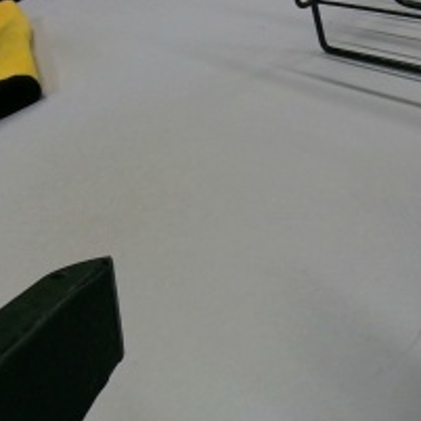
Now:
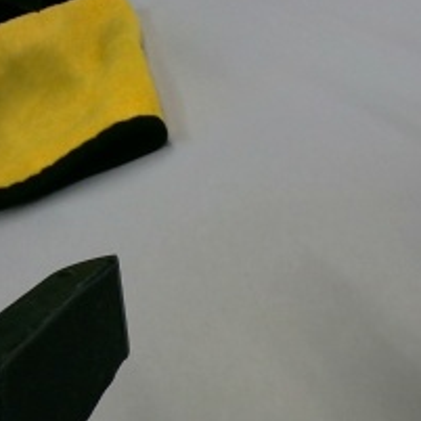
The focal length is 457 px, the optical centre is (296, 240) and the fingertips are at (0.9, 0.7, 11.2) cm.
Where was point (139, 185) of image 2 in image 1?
[19, 124]
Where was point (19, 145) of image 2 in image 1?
out of view
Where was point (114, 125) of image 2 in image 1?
out of view
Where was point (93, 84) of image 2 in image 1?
out of view
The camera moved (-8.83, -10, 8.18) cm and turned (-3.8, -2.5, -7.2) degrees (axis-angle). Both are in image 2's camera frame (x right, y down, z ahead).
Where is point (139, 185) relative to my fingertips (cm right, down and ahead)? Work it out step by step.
In image 1: (19, 124)
Lens distortion: small
With the camera's turn undone = (19, 124) rotated by (3.8, 2.5, 7.2) degrees = (58, 62)
Parallax in y = 62 - 185 = -123 px
Pixels from centre = 62 - 240 = -178 px
Depth = (focal length * move down - pixels from centre * move ahead) / parallax = (457 * (-10) - (-178) * 8.18) / (-123) = (-4570 - (-1456.04)) / (-123) = -3113.96 / (-123) = 25.3 cm
Right of the camera = (x - centre x) * depth / focal length = (139 - 296) * 25.3 / 457 = -8.7 cm
Down from the camera = (y - centre y) * depth / focal length = (185 - 240) * 25.3 / 457 = -3.0 cm
From the fingertips = (right, down, depth) - fingertips = (-8.7, -3.0, 25.3) - (0.9, 0.7, 11.2) = (-9.6, -3.7, 14.1) cm
Between the fingers? no
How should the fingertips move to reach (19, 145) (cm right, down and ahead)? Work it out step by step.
In image 1: out of view, so can't triangulate
Estimated depth ~ 27.0 cm
Right of the camera ~ -16.5 cm
Down from the camera ~ -5.7 cm
From the fingertips = (right, down, depth) - fingertips = (-16.5, -5.7, 27.0) - (0.9, 0.7, 11.2) = (-17.4, -6.4, 15.8) cm
Between the fingers? no
